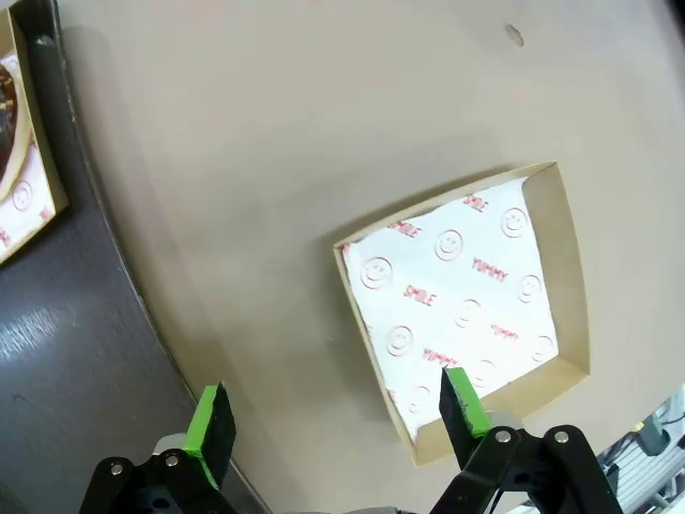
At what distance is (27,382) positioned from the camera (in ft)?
0.636

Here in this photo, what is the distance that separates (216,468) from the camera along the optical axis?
102mm

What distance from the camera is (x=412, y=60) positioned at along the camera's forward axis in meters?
0.195

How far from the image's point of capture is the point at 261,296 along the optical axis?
0.681ft

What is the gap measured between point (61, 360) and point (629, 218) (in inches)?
15.85

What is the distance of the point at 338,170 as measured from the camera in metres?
0.201

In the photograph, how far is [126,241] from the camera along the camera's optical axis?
7.63 inches

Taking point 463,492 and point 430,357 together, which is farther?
point 430,357

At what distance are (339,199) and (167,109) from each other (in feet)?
0.352

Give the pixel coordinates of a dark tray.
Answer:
[63, 353]

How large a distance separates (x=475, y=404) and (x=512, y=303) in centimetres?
13.7

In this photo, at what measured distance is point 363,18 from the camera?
0.616 feet

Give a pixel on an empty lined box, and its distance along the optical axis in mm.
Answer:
(459, 299), 222 mm

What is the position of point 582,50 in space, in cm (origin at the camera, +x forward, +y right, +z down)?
(20.4, 16.8, -14.7)

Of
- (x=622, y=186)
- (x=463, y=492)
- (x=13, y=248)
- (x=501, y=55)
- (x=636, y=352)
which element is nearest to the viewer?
(x=463, y=492)

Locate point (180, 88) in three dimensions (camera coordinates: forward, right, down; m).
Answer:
(0.183, -0.088, -0.094)

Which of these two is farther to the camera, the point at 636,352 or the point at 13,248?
the point at 636,352

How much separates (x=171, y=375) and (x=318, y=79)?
18.6cm

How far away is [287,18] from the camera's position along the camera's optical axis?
183 millimetres
